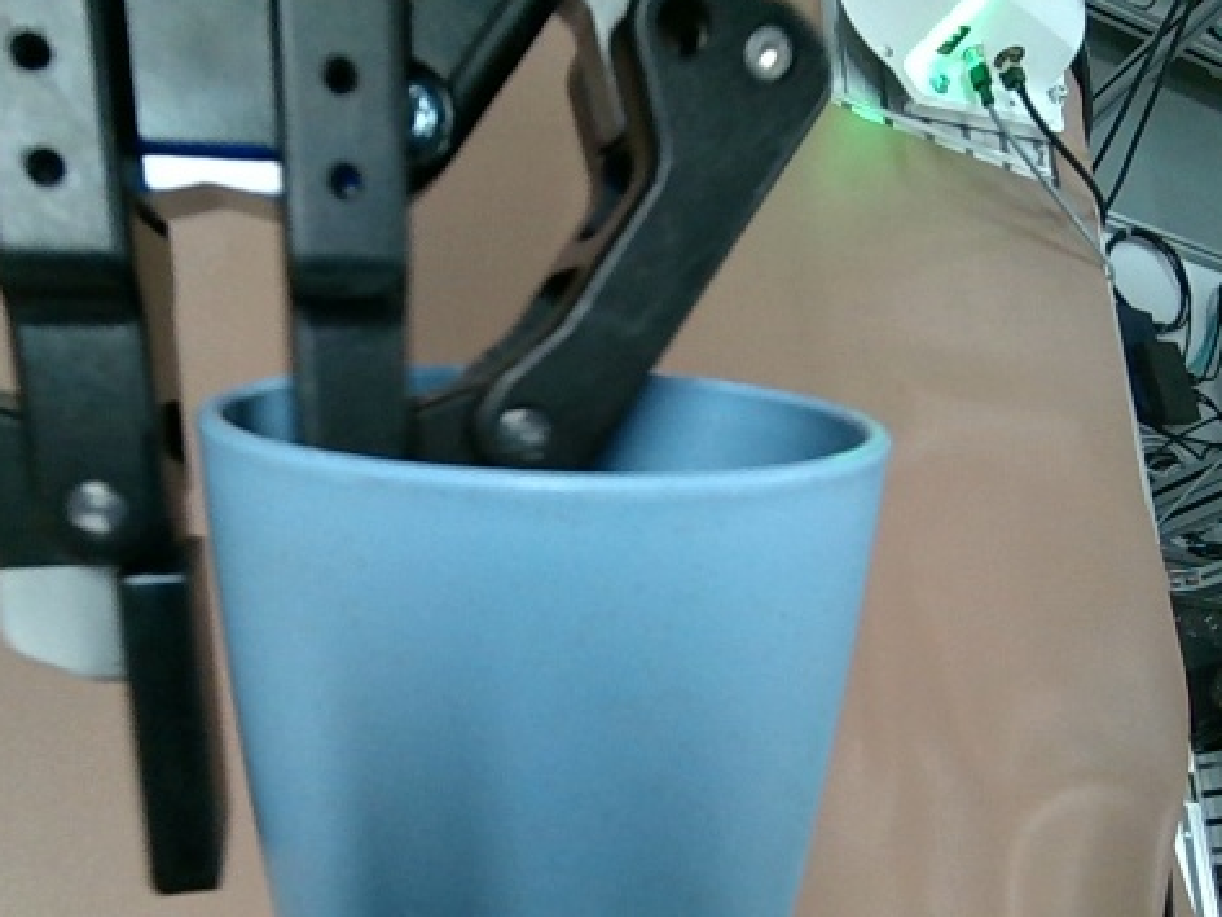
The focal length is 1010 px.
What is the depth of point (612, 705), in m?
0.087
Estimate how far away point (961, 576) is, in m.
0.670
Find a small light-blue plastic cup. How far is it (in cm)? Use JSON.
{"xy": [539, 700], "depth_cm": 8.6}
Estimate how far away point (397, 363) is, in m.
0.101
